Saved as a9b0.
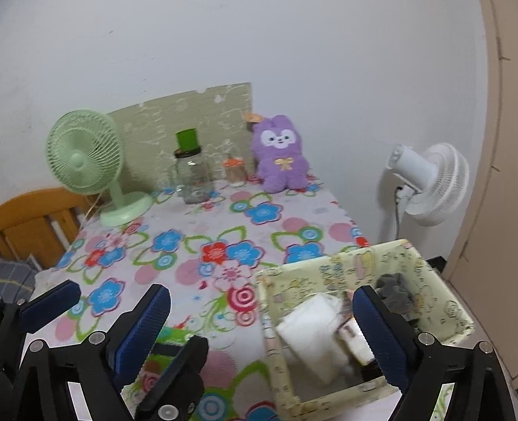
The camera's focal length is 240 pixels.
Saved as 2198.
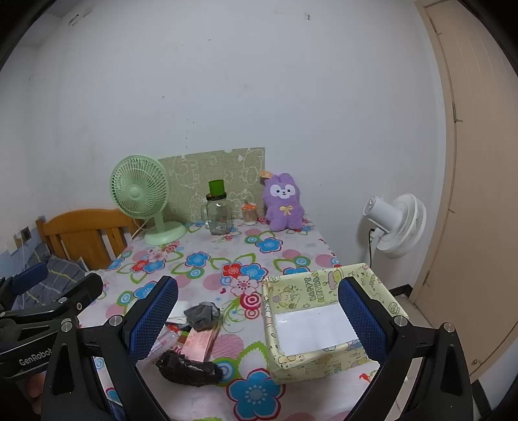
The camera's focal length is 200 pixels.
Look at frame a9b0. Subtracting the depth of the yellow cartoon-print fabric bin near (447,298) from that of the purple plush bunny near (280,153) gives 16.7 in.
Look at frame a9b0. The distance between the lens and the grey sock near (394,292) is 9.4 in.
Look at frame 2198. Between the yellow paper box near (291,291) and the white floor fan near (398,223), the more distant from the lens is the white floor fan.
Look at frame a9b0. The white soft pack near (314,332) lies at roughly 8.8 in from the camera.
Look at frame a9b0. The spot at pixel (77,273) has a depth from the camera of 16.2 in.
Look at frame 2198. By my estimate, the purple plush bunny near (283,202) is 27.4 in from the camera.
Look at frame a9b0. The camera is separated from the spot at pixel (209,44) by 21.6 in.
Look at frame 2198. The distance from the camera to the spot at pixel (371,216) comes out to 27.9 in.
